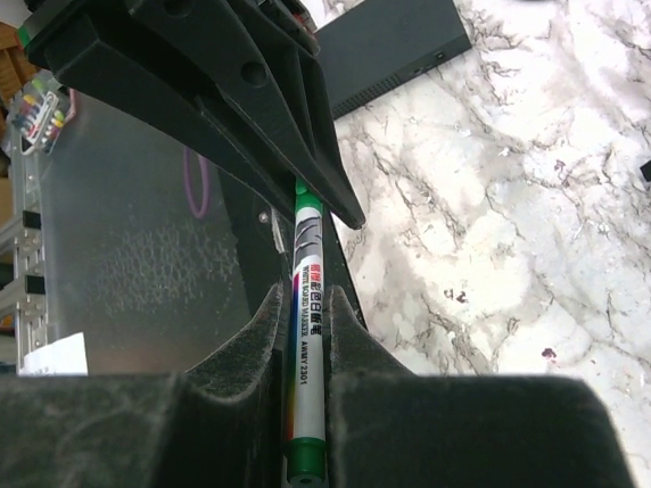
**Compared with the spot at <573, 274>, is the spot at <301, 335> farther from the camera?**
nope

**Camera distance of the spot at <3, 358>?**
approx. 0.78 meters

**how far away is the spot at <510, 255> from the camera in this shot**
approx. 0.37 meters

**Could you estimate how far the spot at <57, 90> is from the camera?**
approx. 0.76 meters

**From where this photo was taken, how far away is the spot at <575, 197>?**
approx. 0.35 meters

